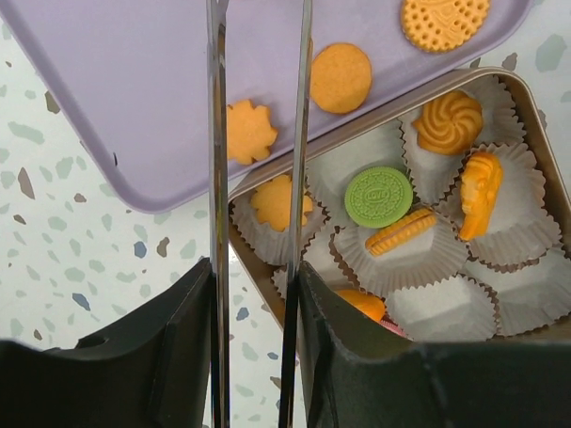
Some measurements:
If the image were rotated 90 degrees counterclockwise, would the round orange cookie near column 341, row 71 be above or below the orange swirl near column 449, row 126?
below

Using pixel coordinates with the origin at the top-left corner, does the orange flower cookie near column 252, row 134 have a larger x value than the round orange cookie near column 341, row 71?
no

Taking error as where the robot ended minus where it should be, in image x increasing rightward: if it should be at the orange swirl but ended at the orange flower cookie near column 252, row 134, is the error positive or negative?
negative

